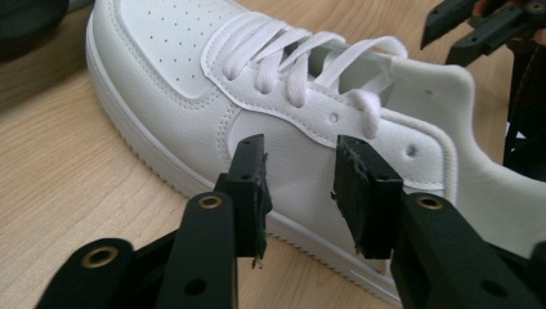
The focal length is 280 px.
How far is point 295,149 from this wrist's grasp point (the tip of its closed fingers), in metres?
0.015

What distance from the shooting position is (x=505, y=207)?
148 millimetres

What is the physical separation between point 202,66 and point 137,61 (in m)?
0.031

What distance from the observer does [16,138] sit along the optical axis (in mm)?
142

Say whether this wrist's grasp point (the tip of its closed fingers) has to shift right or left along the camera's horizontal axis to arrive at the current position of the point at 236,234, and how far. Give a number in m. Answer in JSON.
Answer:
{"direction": "left", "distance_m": 0.020}

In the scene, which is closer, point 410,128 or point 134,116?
point 410,128

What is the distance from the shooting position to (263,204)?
8.5 centimetres

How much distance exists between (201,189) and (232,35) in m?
0.078

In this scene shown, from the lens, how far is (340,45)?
13.2 cm

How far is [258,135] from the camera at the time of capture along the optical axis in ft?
0.401

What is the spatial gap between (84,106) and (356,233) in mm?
163

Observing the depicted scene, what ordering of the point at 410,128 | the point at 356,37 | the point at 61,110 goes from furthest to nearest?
the point at 356,37 → the point at 61,110 → the point at 410,128

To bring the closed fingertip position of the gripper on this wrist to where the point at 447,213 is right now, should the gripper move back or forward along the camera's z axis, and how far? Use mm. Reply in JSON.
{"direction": "back", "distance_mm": 45}

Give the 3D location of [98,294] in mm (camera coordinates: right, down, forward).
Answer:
(-31, 25, 49)

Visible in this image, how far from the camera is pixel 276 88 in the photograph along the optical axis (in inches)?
4.82

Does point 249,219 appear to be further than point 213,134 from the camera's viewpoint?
No

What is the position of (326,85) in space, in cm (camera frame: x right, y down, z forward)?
(2.4, -3.0, 12.4)

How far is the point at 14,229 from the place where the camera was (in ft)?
0.416

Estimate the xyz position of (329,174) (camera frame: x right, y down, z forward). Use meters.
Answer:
(0.023, 0.008, 0.112)

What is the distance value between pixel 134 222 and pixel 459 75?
170 millimetres

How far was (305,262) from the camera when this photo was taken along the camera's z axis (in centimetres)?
16.9

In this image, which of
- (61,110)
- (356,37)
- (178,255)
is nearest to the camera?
(178,255)

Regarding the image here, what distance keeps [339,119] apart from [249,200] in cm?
5.5

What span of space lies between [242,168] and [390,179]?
41 millimetres

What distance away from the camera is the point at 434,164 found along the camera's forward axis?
0.339ft

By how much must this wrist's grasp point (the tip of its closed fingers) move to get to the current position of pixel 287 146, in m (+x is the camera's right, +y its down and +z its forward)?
(-0.003, -0.010, 0.013)

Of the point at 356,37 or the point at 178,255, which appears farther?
the point at 356,37
